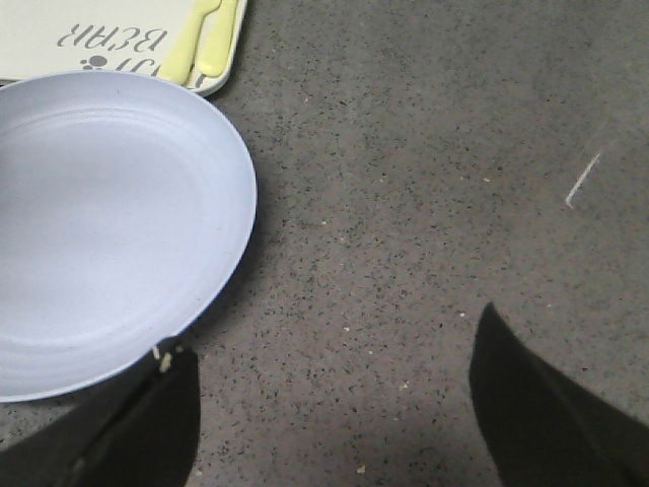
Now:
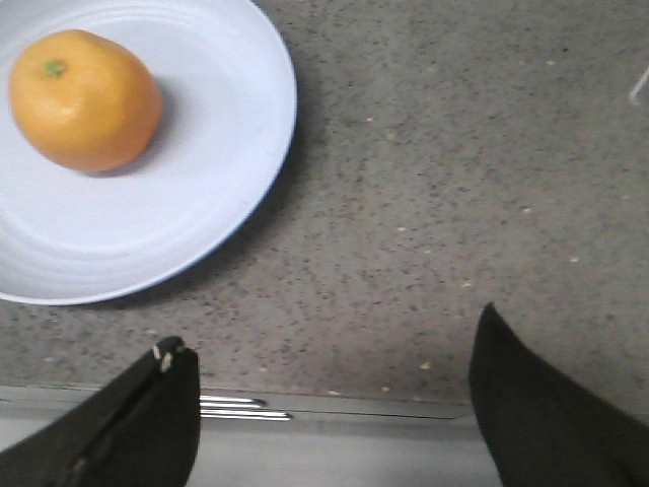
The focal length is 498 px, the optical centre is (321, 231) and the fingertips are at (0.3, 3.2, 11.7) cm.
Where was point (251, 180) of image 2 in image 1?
[207, 277]
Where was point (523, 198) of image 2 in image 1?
[459, 303]
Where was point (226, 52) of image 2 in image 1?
[194, 155]
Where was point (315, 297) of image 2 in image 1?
[259, 397]
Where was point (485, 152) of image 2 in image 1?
[427, 258]
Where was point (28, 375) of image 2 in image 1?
out of view
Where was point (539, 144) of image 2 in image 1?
[475, 253]
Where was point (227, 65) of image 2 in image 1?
[194, 167]
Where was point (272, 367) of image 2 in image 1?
[208, 471]
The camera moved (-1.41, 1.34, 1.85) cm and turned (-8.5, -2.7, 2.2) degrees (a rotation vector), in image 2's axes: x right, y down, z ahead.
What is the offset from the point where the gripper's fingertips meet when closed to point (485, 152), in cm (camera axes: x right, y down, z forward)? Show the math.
Same point in image 1: (427, 258)
Lens distortion: small
With the camera's turn undone = (427, 258) rotated by (8.5, 2.7, -2.2) degrees = (452, 179)
Shift in x = 452 - 485 = -33 px
Pixels from centre = 452 - 321 = 131 px
Depth = (focal length * move right - pixels from centre * move ahead) / shift = (498 * (-1.41) - 131 * 1.85) / (-33) = (-702.18 - 242.35) / (-33) = -944.53 / (-33) = 28.6 cm
Right of the camera = (x - centre x) * depth / focal length = (485 - 321) * 28.6 / 498 = 9.4 cm
Down from the camera = (y - centre y) * depth / focal length = (152 - 231) * 28.6 / 498 = -4.5 cm
From the fingertips = (right, down, depth) - fingertips = (9.4, -4.5, 28.6) - (0.3, 3.2, 11.7) = (9.1, -7.7, 16.9) cm
Between the fingers? no
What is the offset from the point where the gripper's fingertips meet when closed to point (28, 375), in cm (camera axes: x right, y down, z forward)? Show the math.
Same point in image 1: out of view, so can't triangulate
Depth by eye ≈ 25.3 cm
Right of the camera ≈ -14.7 cm
Down from the camera ≈ 7.2 cm
From the fingertips = (right, down, depth) - fingertips = (-14.7, 7.2, 25.3) - (0.3, 3.2, 11.7) = (-15.0, 4.0, 13.6) cm
Between the fingers? no
